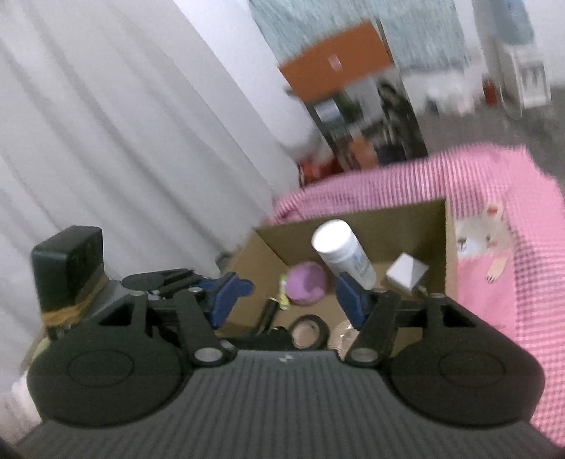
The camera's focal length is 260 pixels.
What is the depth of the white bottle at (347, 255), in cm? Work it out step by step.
True size ≈ 5.0 cm
Endpoints: (329, 268), (361, 247)
Size in pixels = √((361 − 329)² + (268 − 247)²) = 38 px
Depth = focal length × true size / size in pixels = 260 × 5.0 / 38 = 34.2 cm
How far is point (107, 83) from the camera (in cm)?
95.6
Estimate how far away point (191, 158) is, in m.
1.328
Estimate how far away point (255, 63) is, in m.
1.426
